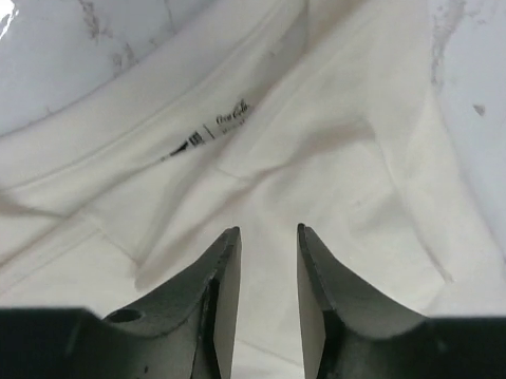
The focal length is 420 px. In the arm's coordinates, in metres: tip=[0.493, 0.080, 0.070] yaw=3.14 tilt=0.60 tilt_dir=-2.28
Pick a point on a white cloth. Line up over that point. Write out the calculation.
White cloth: at (64, 211)
Where the gripper would land: (221, 181)
Offset right in the image ≈ -0.068 m
Offset up in the image ≈ 0.000 m
Image right, in the arm's axes = (cos(yaw), sin(yaw)) = (cos(3.14), sin(3.14)) = (-1.000, 0.002)
Image up, in the arm's axes = (-sin(yaw), cos(yaw)) = (-0.002, -1.000)
Move = offset right × image right + offset up × image up = -0.068 × (-1.000, 0.002) + 0.000 × (-0.002, -1.000) = (0.068, 0.000) m
New position = tip + move = (0.493, 0.080) + (0.068, 0.000) = (0.561, 0.080) m
Distance to move = √(0.068² + 0.000²) = 0.068 m
Lined up already (within 0.02 m)? 0.068 ≥ 0.02, so no
